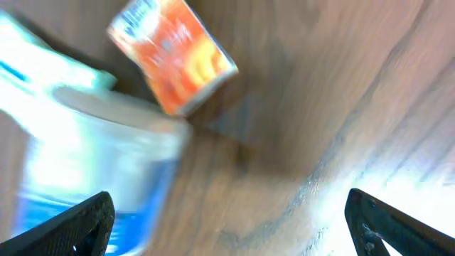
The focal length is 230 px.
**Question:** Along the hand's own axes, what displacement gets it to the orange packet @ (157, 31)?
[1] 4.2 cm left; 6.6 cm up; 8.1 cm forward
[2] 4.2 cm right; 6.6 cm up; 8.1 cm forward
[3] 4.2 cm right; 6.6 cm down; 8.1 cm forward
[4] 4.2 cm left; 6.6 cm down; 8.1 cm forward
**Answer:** 1

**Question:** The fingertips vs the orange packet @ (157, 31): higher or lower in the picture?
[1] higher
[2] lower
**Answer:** 2

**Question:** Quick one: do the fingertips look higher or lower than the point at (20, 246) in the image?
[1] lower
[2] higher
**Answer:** 2

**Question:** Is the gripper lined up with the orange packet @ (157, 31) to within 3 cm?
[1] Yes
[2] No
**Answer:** 2

